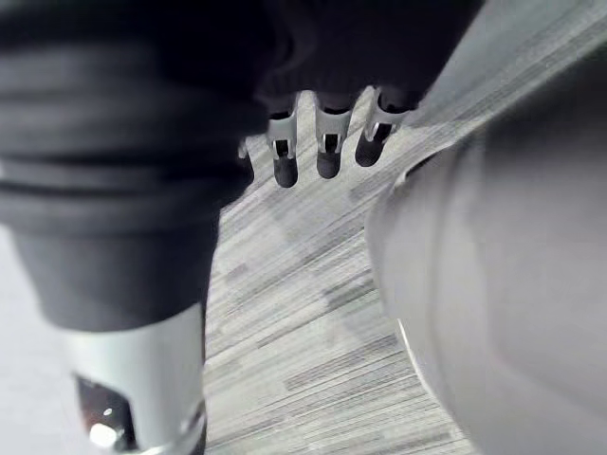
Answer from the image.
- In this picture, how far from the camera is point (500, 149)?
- 10.5 cm
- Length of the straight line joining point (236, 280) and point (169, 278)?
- 78.7 cm
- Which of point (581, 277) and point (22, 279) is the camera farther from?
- point (22, 279)
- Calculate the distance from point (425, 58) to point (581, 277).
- 7.0 cm
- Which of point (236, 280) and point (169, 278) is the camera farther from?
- point (236, 280)
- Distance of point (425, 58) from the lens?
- 6.7 cm
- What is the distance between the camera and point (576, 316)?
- 7.5 cm
